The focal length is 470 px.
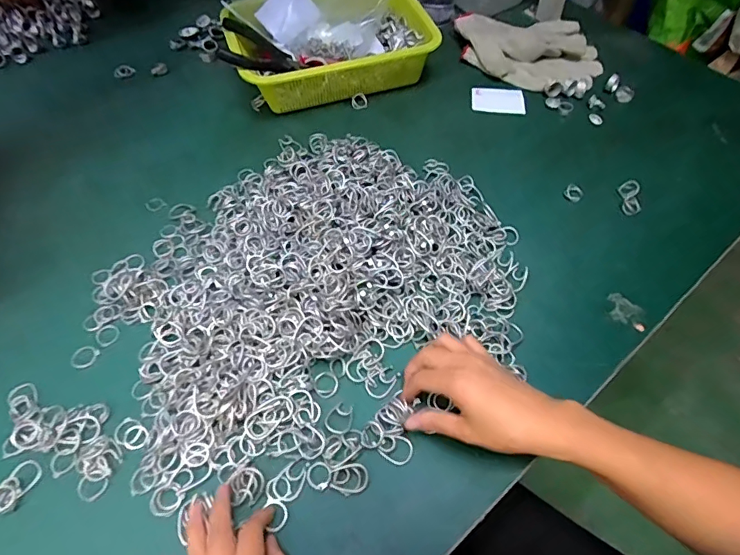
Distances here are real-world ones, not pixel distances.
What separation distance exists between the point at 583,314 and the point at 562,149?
239 mm

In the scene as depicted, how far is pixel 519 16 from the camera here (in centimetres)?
83.6

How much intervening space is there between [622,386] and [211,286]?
1005 millimetres

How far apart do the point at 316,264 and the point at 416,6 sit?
1.438 feet

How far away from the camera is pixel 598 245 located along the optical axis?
0.513m

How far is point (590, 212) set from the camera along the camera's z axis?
0.534 metres

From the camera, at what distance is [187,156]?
61.7 cm

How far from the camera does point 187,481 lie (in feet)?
1.304

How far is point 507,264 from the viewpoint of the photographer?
497 mm

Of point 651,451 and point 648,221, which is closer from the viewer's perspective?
point 651,451

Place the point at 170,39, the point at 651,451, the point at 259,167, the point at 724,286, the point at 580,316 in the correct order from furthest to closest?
the point at 724,286 > the point at 170,39 > the point at 259,167 > the point at 580,316 > the point at 651,451

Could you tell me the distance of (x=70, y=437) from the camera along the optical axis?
42.1 centimetres

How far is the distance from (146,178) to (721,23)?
1.675 metres

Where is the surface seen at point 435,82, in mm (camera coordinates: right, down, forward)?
(99, -289, 693)

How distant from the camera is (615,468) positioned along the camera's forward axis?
0.322 meters

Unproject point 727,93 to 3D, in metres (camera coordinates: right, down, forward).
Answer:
(0.527, -0.271, 0.650)

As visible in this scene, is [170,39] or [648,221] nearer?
[648,221]

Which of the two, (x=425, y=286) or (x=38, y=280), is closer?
(x=425, y=286)

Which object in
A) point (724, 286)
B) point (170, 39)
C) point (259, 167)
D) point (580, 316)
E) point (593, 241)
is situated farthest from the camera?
point (724, 286)

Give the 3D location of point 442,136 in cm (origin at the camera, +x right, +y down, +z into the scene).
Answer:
(9.8, -18.7, 62.1)

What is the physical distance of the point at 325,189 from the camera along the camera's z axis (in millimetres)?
547

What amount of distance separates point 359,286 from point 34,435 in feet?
0.973

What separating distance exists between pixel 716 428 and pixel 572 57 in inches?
42.84
